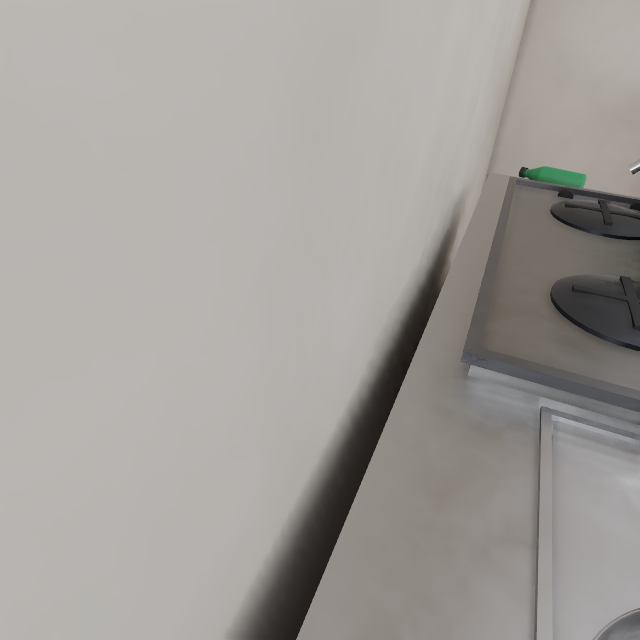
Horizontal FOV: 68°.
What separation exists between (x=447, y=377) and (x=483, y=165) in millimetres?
1851

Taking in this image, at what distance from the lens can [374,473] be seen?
518 mm

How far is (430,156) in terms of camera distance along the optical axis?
29.11 inches

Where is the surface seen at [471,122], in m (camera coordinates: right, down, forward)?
(0.380, -0.496, 1.188)

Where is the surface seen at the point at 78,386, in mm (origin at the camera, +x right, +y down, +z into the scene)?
(-85, 23, 166)

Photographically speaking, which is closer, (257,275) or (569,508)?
(257,275)

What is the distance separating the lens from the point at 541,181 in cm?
146.7

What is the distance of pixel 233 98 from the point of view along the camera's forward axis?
0.21 metres

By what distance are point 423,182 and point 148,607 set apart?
2.172 ft

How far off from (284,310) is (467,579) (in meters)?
0.30

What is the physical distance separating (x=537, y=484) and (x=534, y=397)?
153mm

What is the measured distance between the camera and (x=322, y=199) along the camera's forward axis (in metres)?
0.34

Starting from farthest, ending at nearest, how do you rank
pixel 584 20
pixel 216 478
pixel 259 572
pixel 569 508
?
pixel 584 20
pixel 569 508
pixel 259 572
pixel 216 478

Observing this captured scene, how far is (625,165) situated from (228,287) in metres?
2.88

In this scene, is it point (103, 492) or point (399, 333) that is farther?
point (399, 333)

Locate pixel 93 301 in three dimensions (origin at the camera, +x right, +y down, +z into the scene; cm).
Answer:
(-7.8, -0.6, 16.2)

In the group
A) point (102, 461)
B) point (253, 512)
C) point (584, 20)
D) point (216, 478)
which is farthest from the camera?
point (584, 20)

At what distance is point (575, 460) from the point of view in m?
0.55

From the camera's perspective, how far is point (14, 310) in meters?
0.14

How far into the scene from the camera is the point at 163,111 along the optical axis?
169mm

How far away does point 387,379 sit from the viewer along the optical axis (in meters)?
0.97

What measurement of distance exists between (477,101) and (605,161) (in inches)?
68.65

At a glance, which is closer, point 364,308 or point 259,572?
point 259,572
